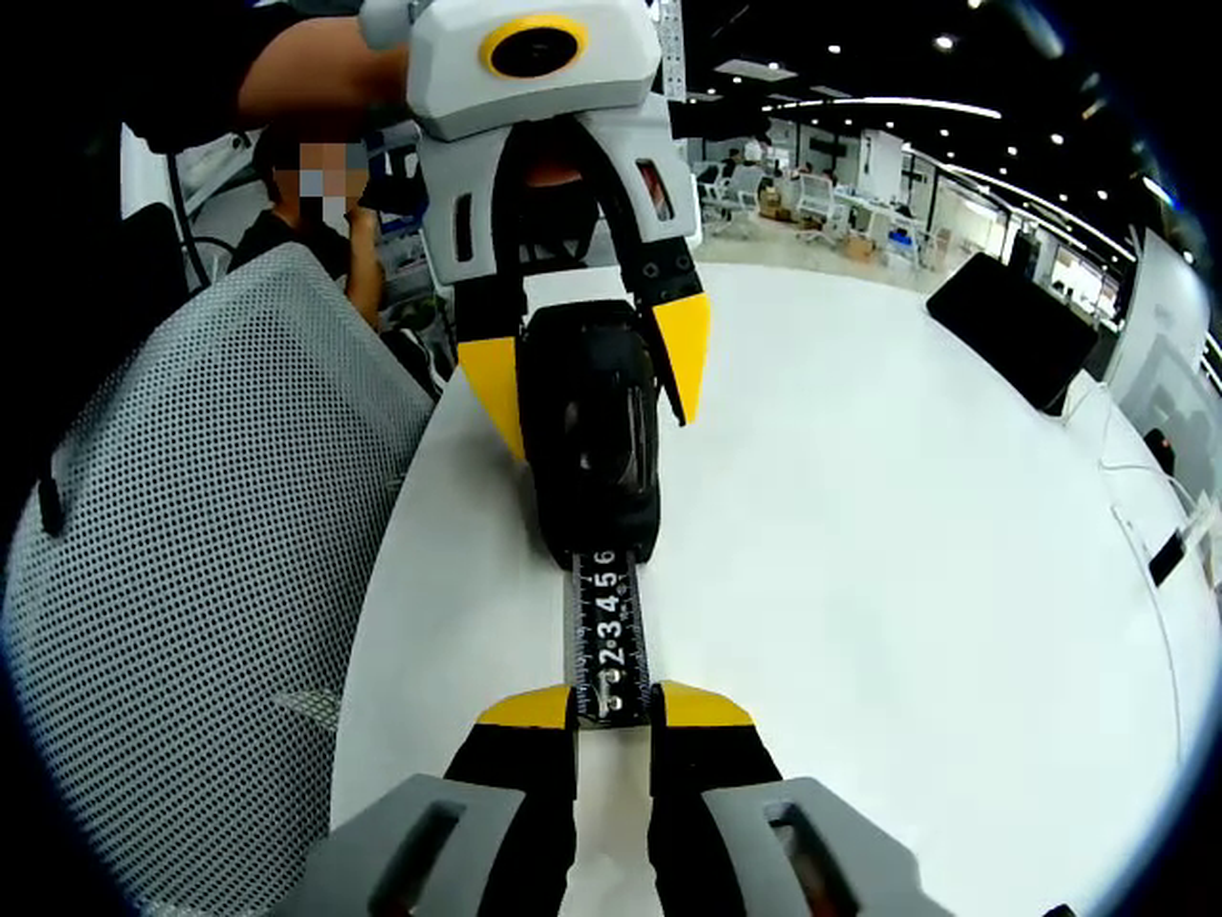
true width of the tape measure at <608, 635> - 0.9 inches
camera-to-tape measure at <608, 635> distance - 5.1 inches
